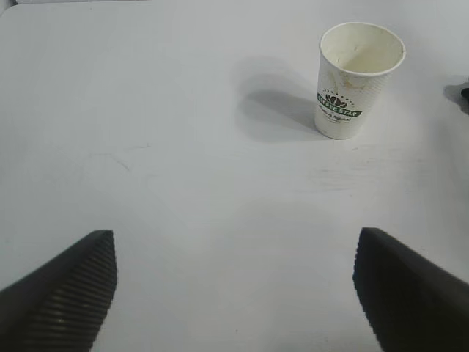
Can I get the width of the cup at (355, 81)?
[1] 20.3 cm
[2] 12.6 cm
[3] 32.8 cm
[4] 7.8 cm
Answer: 4
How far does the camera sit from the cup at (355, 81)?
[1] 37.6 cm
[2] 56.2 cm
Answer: 1
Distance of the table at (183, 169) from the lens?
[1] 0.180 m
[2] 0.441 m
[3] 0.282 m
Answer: 2
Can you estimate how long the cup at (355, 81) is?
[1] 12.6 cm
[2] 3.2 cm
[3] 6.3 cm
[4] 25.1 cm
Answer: 1
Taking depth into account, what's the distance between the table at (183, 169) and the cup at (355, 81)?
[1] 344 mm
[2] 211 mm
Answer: 2
